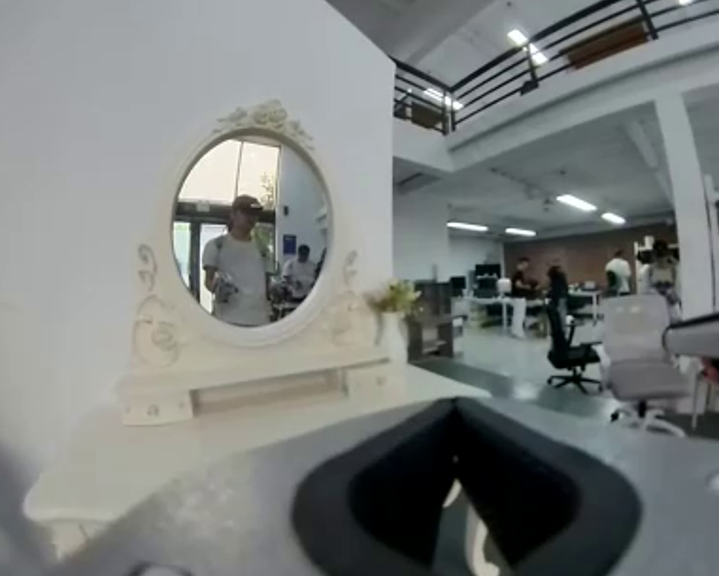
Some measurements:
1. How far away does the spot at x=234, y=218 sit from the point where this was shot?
85.1 cm
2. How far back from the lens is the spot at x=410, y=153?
289.1 cm
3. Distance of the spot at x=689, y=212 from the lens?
102.4 cm
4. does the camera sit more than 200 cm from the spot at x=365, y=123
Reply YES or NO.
NO
